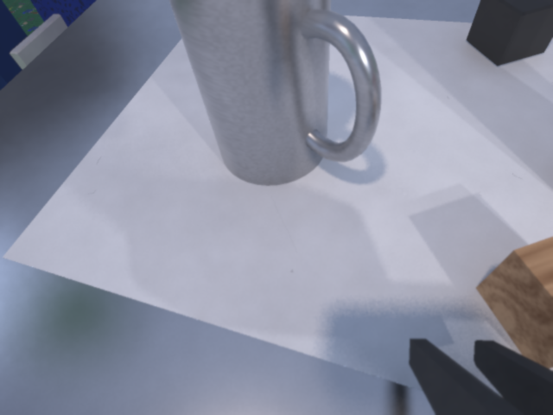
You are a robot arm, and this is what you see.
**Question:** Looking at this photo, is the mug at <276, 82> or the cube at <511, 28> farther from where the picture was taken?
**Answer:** cube

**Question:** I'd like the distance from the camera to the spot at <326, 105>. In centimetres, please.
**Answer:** 18.3

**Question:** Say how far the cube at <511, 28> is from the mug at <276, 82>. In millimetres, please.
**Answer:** 182

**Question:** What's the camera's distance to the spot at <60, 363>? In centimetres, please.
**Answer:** 15.7

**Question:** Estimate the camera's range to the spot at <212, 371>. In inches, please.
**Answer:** 5.9

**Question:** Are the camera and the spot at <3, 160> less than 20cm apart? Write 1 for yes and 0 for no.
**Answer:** 0

